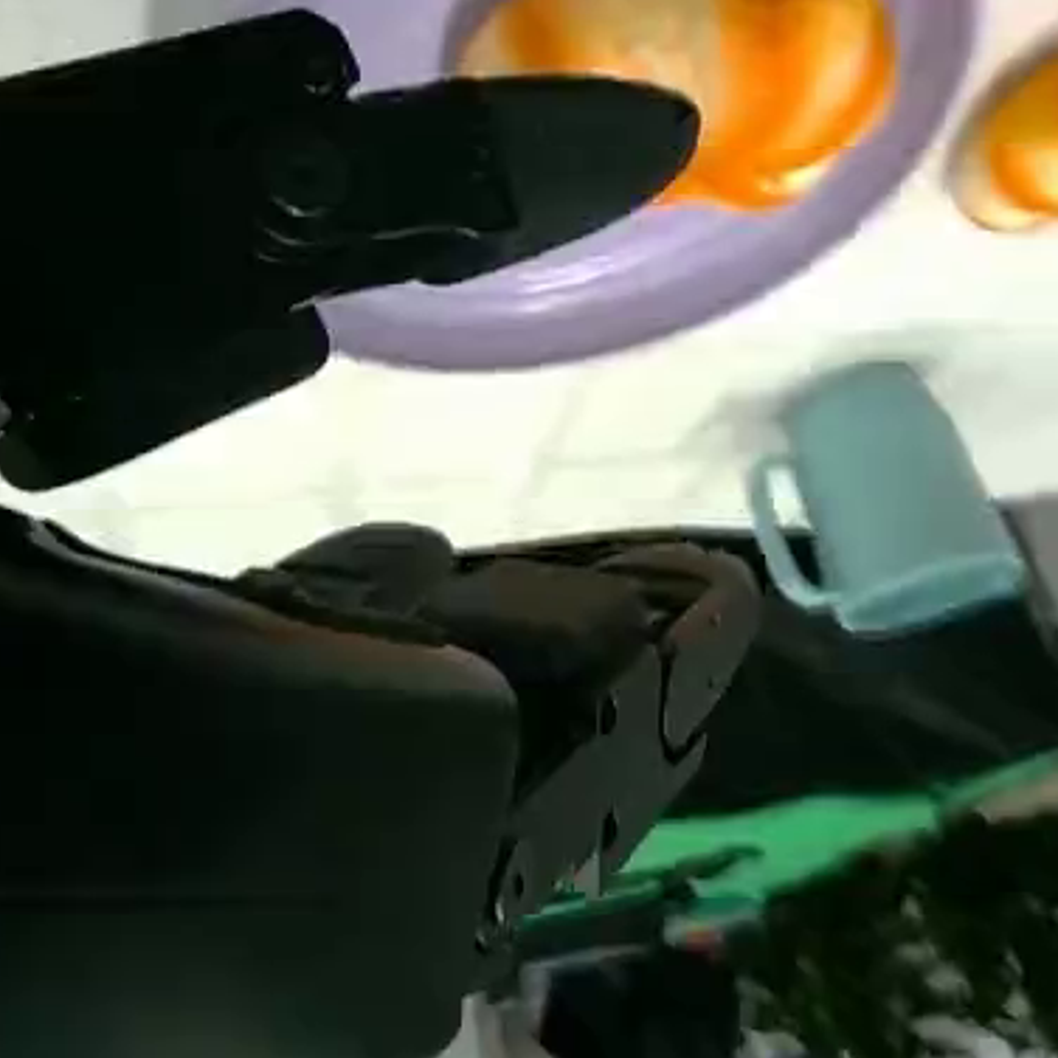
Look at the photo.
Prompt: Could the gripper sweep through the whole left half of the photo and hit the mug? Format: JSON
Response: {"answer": "no"}

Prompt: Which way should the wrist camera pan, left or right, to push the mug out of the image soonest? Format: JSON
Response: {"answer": "left"}

